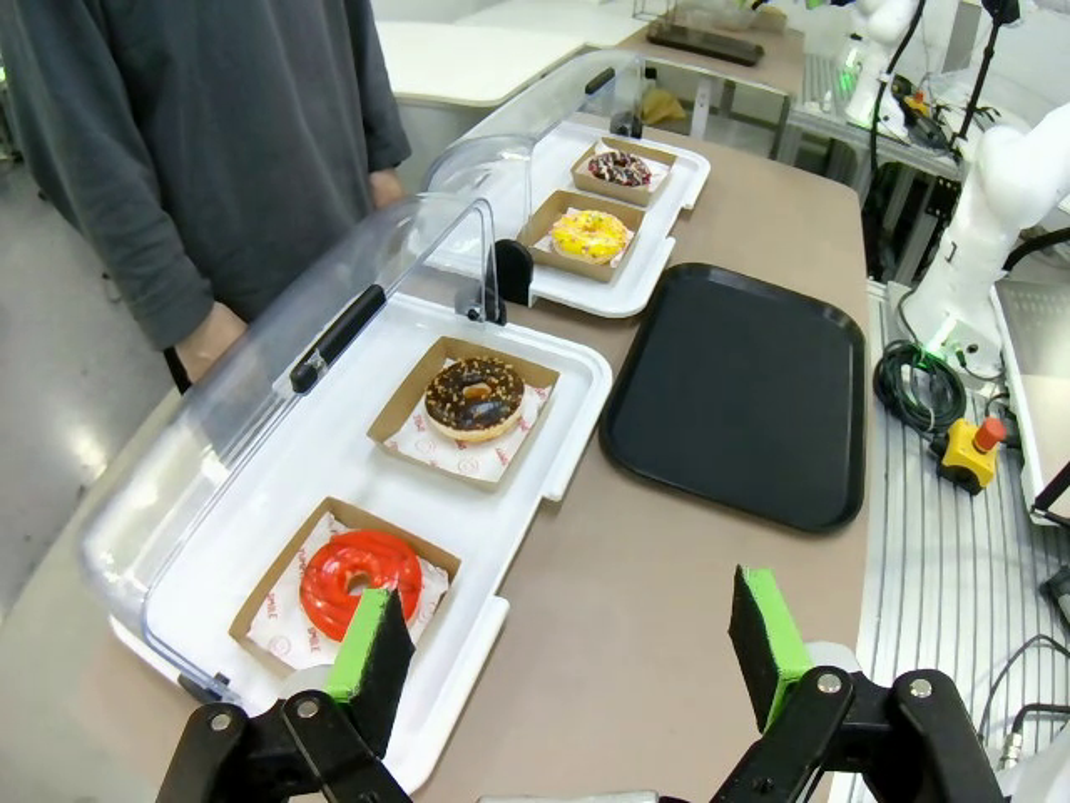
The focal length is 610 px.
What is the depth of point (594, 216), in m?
0.754
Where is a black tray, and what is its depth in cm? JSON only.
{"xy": [738, 405], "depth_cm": 60.0}
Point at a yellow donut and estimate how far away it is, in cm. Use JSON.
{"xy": [585, 235], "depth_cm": 72.5}
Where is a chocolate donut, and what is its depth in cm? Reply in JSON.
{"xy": [473, 397], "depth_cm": 55.6}
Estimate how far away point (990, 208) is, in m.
0.642
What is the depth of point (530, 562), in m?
0.481
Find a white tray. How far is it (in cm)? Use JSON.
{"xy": [318, 455], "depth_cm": 53.4}
